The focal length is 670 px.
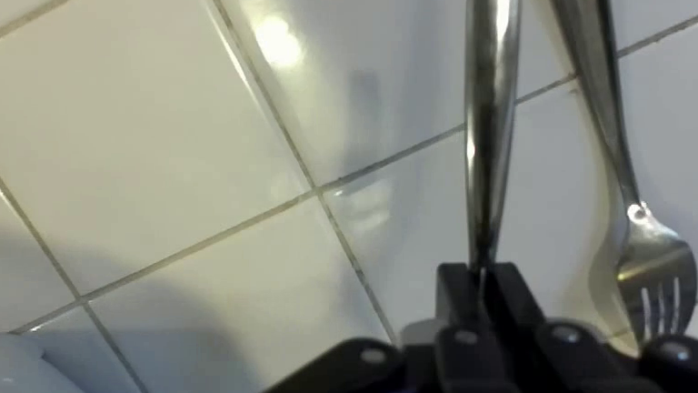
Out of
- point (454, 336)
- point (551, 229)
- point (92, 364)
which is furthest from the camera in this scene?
point (92, 364)

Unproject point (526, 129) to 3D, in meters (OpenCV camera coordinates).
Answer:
(0.069, -0.026, 0.259)

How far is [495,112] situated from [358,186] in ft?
0.39

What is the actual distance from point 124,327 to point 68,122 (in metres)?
0.09

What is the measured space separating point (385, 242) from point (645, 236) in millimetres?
104

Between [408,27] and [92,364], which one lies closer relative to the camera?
[408,27]

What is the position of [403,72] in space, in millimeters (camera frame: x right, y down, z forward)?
(21, -47, 254)

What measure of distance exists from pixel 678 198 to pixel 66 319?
26.1 centimetres

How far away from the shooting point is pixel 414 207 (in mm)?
270

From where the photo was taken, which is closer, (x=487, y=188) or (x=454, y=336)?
(x=454, y=336)

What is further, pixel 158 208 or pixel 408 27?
pixel 158 208

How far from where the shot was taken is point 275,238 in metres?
0.28

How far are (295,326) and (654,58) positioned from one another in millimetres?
179

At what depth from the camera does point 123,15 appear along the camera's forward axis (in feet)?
0.82

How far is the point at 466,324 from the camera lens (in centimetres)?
13.2

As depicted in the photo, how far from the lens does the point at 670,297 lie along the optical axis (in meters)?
0.27

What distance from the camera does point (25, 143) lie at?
266 millimetres

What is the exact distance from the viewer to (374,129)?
261mm

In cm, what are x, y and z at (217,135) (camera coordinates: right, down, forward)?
(-5.1, -2.4, 26.3)

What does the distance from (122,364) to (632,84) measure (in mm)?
243

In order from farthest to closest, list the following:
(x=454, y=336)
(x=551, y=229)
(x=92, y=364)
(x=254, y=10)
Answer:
(x=92, y=364) → (x=551, y=229) → (x=254, y=10) → (x=454, y=336)

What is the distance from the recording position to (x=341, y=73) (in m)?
0.26

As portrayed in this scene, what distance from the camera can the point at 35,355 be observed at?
288mm
